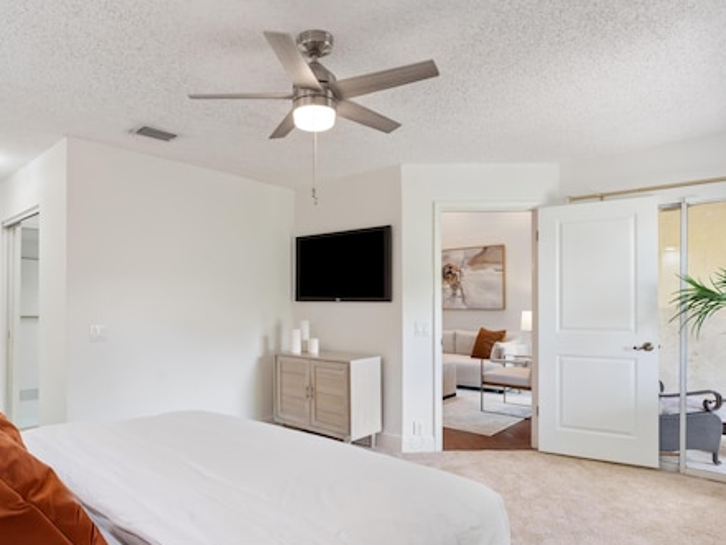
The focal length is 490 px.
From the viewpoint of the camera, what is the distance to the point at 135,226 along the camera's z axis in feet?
12.0

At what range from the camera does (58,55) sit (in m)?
2.25

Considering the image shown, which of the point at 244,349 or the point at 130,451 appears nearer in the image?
the point at 130,451

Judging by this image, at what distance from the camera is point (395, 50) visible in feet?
7.79

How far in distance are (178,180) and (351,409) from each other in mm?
2347

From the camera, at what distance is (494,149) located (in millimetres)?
3894

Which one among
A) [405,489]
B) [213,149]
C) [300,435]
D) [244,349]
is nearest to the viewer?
[405,489]

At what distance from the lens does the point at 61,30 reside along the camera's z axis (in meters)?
2.06

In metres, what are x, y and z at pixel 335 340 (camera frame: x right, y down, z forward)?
(-0.28, 0.65, 4.66)

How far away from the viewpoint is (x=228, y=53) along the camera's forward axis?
2310 mm

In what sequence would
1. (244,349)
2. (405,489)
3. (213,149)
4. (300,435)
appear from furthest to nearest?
(244,349) > (213,149) > (300,435) > (405,489)

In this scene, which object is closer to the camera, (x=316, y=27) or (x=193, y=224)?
(x=316, y=27)

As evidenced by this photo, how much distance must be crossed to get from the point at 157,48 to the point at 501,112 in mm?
2037

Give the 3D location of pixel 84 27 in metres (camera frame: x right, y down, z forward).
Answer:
(-1.20, -1.05, 2.05)

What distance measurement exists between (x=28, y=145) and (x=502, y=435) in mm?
4639

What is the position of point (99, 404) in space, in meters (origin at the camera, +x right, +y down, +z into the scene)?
(-1.89, 0.95, 3.30)

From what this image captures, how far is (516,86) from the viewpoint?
112 inches

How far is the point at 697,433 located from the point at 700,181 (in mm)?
1810

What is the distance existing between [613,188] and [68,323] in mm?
4185

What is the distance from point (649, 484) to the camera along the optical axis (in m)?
3.45

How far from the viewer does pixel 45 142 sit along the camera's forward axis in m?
3.37

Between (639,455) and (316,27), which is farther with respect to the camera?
(639,455)

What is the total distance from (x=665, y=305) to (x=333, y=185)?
287 centimetres
